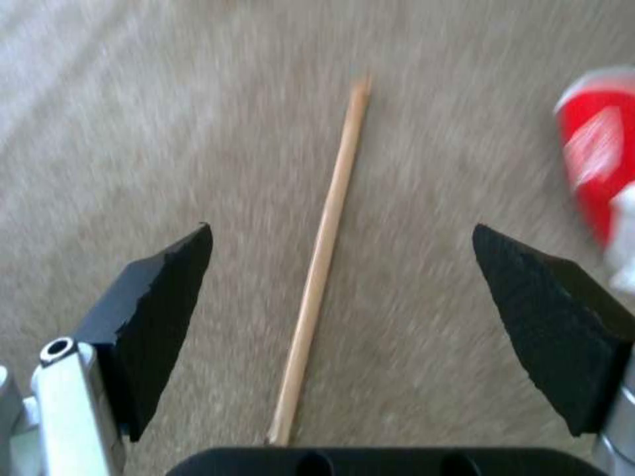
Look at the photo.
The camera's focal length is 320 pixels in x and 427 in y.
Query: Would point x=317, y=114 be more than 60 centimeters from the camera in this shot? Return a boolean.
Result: False
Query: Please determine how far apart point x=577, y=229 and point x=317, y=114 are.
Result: 21.6 centimeters.
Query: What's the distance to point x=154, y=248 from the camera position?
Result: 27.8 centimeters.
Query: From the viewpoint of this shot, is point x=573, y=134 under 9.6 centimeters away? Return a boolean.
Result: False
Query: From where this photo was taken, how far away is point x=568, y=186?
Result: 23.0 centimeters.
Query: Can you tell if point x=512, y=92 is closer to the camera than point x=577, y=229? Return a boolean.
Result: False
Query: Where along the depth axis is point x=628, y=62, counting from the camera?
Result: 26.2 centimeters.
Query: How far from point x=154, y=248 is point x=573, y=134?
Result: 33.5 centimeters.
